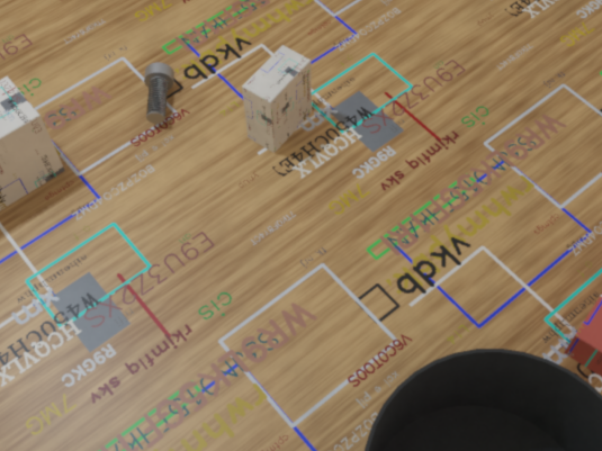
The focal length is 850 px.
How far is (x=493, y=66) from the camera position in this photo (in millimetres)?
933

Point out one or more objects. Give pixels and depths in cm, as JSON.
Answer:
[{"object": "box", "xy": [278, 98], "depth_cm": 81.7}, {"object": "bolt", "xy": [158, 90], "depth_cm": 89.2}]

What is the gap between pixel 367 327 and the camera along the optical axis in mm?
774

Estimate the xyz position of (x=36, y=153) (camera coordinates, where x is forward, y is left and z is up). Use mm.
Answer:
(825, 255, 70)

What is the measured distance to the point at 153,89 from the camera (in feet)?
2.932

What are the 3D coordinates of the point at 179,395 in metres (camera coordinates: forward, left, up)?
(0.744, 0.106, -0.149)

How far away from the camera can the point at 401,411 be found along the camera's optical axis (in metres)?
0.671

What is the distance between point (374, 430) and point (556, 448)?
196 mm

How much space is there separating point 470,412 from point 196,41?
1.674 ft

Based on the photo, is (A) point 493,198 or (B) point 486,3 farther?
(B) point 486,3

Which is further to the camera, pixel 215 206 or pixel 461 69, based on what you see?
pixel 461 69

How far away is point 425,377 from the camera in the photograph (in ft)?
2.115

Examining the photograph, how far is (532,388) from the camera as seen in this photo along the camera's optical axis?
67.2 cm

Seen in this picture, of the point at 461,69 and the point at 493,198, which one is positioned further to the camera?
the point at 461,69

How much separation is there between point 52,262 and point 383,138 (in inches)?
13.93

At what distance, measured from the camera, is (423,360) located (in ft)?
2.480

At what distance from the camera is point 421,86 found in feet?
3.020

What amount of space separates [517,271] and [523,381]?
157 millimetres
